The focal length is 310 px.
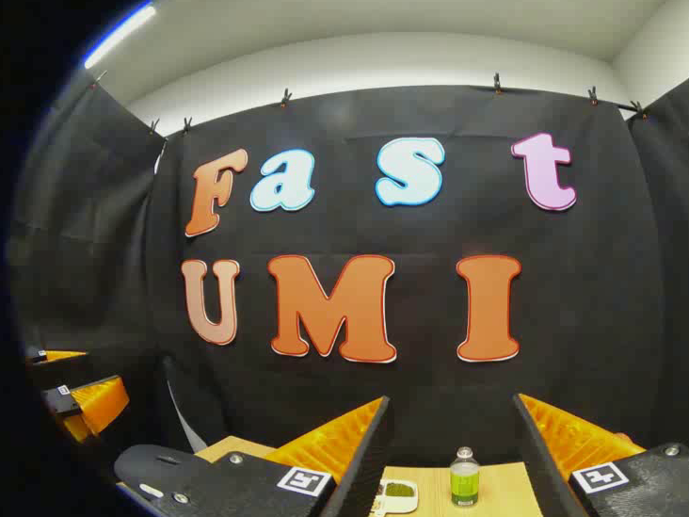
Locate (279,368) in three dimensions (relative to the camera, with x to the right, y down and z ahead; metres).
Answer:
(-0.217, 0.358, 0.839)

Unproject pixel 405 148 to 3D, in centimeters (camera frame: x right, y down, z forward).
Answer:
(16.8, -39.0, 87.5)

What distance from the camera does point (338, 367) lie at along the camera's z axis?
789 millimetres

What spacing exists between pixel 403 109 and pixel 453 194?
1.368ft

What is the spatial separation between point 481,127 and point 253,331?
102.4 cm

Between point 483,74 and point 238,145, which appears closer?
point 238,145

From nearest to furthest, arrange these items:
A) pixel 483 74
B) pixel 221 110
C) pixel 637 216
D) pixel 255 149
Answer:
pixel 637 216 → pixel 255 149 → pixel 483 74 → pixel 221 110

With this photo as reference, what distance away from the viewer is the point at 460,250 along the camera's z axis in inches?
29.51

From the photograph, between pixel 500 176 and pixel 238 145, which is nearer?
pixel 500 176

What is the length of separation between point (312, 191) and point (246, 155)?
1.108 ft

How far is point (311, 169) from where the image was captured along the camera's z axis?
0.907 metres

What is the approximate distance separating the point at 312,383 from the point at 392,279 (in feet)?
1.358

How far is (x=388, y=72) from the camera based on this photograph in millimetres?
1278

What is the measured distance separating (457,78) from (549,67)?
0.610 meters

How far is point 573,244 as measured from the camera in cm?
66.1

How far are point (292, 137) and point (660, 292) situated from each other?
1334 millimetres

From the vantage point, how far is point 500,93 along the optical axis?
87.7 cm

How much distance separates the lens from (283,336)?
0.842 meters

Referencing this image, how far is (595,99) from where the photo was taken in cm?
77.2

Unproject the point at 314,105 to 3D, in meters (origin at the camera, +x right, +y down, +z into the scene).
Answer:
(-0.155, -0.617, 0.972)

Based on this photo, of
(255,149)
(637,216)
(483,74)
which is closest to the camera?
(637,216)

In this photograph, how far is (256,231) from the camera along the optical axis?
91.2 centimetres

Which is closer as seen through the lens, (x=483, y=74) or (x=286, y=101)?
(x=286, y=101)
